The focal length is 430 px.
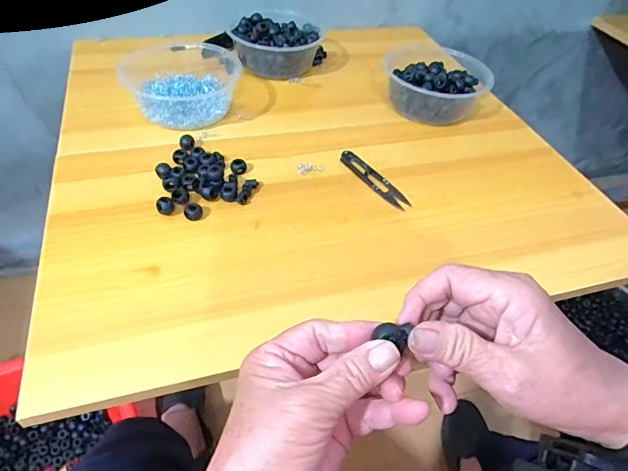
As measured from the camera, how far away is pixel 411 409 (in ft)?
0.70

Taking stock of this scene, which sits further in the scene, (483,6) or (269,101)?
(483,6)

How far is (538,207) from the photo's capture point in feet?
1.52

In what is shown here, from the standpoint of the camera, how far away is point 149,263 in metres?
0.38

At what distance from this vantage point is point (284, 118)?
0.55 metres

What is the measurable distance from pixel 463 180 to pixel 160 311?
337mm

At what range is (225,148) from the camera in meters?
0.49

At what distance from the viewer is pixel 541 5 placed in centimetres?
79.8

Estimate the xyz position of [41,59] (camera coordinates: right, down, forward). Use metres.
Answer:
(-0.423, -0.273, 0.660)

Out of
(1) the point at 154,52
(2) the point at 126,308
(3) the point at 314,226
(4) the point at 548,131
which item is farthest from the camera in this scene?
(4) the point at 548,131

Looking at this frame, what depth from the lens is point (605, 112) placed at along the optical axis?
40.28 inches

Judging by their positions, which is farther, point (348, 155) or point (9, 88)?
point (9, 88)

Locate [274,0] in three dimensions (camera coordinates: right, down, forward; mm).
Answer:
(-62, -367, 671)

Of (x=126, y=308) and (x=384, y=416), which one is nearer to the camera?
(x=384, y=416)

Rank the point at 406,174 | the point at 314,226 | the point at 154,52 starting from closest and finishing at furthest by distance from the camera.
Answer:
the point at 314,226 < the point at 406,174 < the point at 154,52

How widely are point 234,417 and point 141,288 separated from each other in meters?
0.19

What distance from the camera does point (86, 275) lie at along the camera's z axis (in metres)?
0.36

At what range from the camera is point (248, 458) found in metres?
0.18

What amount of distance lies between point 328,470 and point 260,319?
15.5 cm

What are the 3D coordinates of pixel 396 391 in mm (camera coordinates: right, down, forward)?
(41, 78, 215)

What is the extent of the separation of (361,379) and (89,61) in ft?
1.96

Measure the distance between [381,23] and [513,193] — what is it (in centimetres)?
43.6

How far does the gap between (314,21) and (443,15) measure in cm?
24.2
